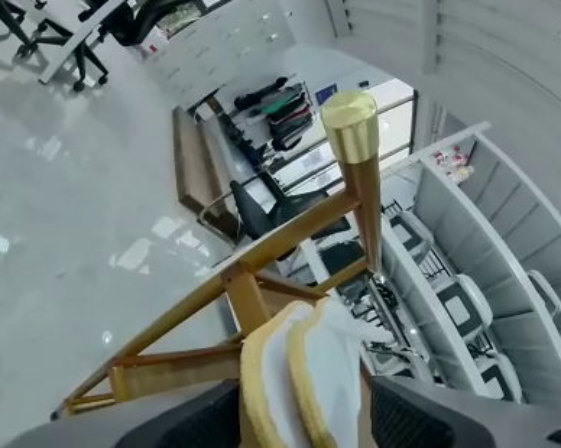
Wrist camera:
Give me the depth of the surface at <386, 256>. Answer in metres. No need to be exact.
roughly 1.18 metres
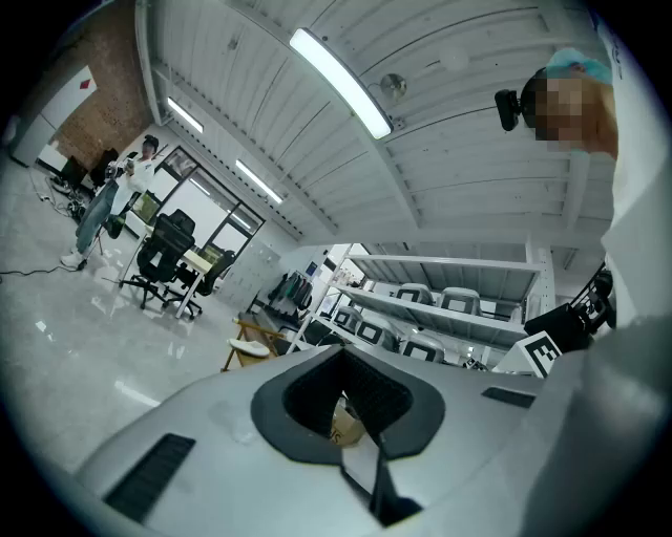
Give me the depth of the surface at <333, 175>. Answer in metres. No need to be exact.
roughly 2.33 metres
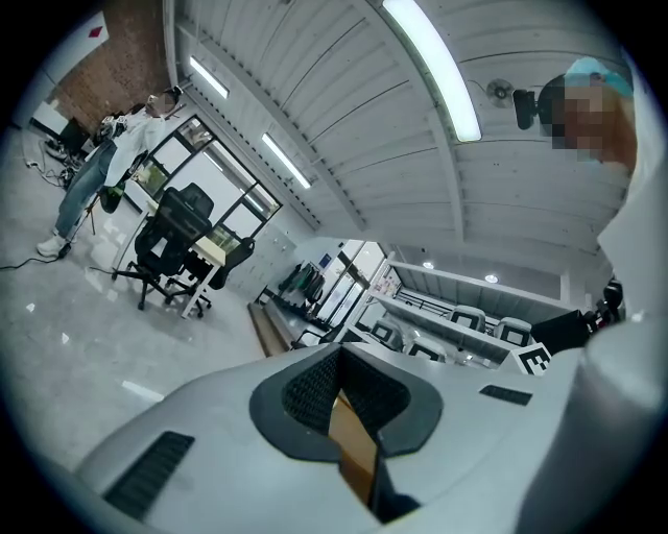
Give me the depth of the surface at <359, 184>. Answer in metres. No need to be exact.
roughly 2.47 metres
